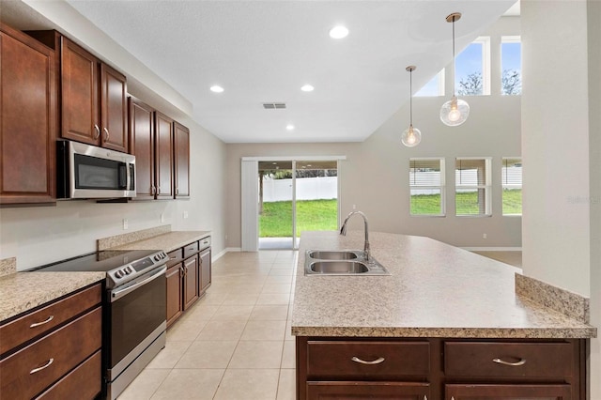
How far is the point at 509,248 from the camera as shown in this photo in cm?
652

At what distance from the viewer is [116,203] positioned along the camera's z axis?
277cm

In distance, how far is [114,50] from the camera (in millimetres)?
2297

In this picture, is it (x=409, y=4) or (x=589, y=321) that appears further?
(x=409, y=4)

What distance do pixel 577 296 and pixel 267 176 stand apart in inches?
249

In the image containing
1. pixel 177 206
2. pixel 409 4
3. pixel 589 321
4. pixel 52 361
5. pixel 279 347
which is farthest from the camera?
pixel 177 206

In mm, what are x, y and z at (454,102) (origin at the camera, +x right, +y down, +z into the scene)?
(1458, -923, 2641)

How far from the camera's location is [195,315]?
10.4 ft

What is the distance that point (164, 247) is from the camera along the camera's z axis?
273cm

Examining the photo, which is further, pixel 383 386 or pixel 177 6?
pixel 177 6

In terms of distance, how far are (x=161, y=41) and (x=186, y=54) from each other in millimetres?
249

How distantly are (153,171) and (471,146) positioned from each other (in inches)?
266

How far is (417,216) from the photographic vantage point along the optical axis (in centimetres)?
666

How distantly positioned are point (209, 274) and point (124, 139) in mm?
2099

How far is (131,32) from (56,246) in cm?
174

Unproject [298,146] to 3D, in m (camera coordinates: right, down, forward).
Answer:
(-0.06, -1.30, 6.79)

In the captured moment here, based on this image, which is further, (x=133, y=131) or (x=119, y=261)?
(x=133, y=131)

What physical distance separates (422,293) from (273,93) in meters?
2.95

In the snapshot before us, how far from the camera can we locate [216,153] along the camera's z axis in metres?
6.05

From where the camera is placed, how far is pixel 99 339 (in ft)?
5.81

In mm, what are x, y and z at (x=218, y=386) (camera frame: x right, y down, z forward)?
(-597, 1355, 2021)

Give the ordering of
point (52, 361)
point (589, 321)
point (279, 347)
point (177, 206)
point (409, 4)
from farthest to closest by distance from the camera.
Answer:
point (177, 206), point (279, 347), point (409, 4), point (52, 361), point (589, 321)

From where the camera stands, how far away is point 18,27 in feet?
5.80
